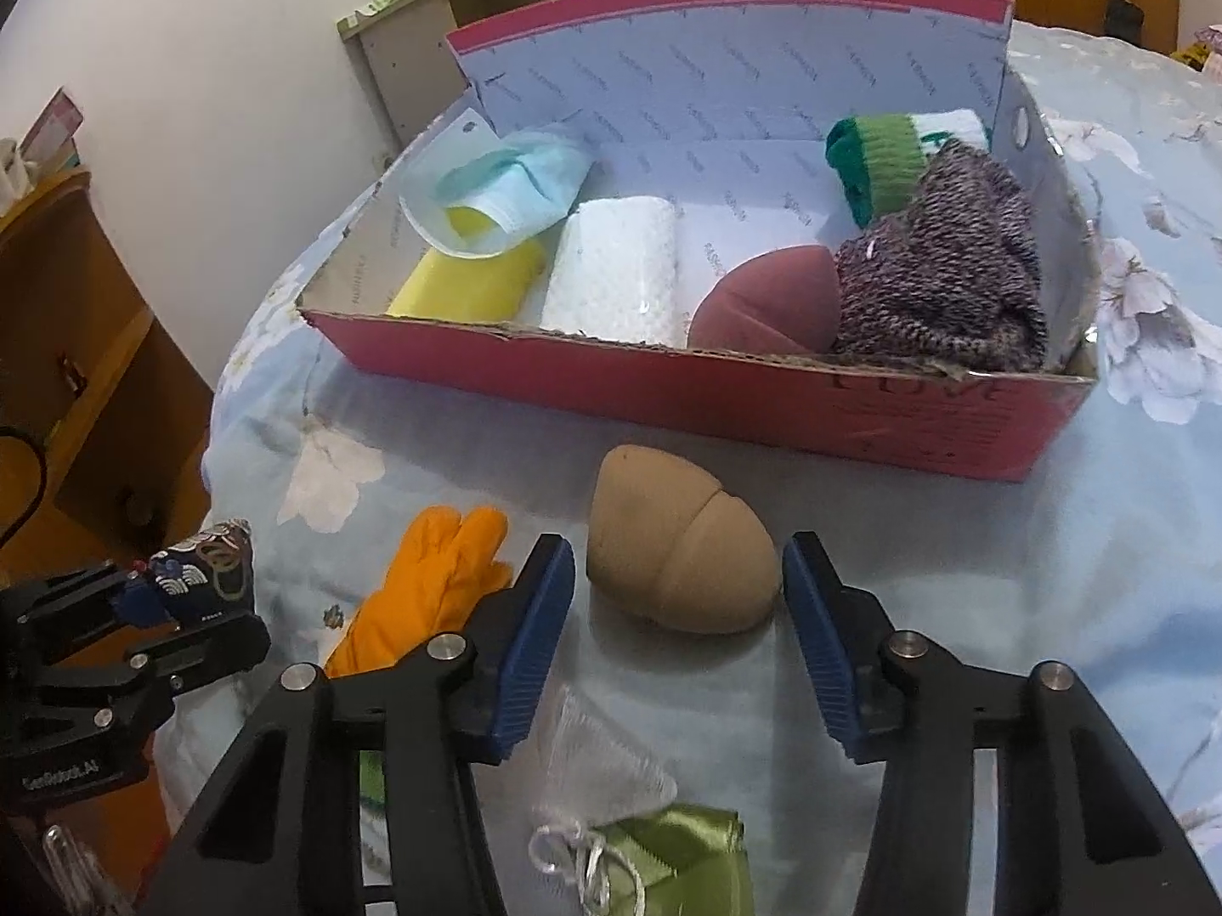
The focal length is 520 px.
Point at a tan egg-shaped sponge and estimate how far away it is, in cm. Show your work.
Pixel: (677, 551)
Edge pixels: (592, 510), (779, 584)
Size in the image = √((779 − 592)² + (584 − 510)²) = 201 px
Real size ≈ 4.7 cm
Depth = focal length × real size / size in the image = 520 × 4.7 / 201 = 12.2 cm
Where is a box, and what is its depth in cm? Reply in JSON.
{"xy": [705, 87], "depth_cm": 21.9}
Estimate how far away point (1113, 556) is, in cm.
10.1
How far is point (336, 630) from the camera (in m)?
0.14
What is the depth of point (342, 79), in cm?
102.3
